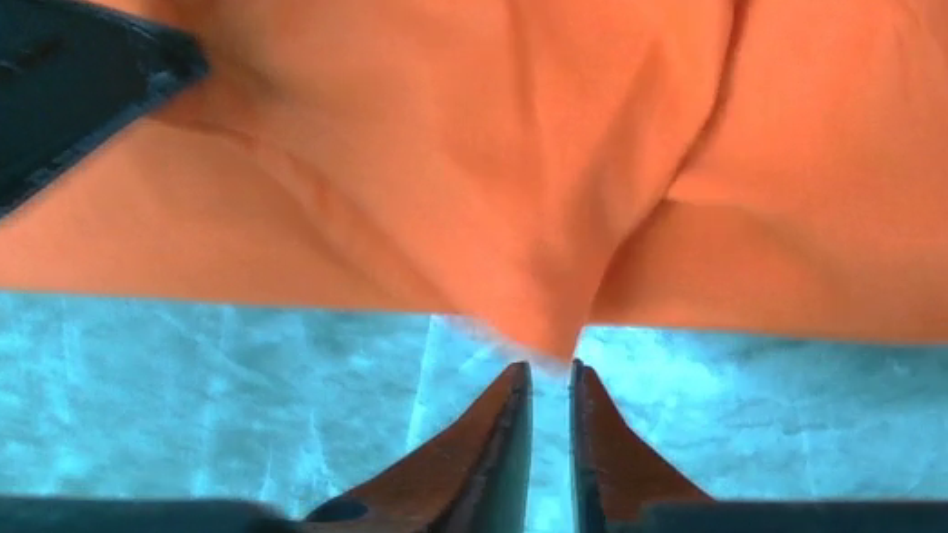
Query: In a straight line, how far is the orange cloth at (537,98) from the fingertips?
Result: About 0.068 metres straight-line.
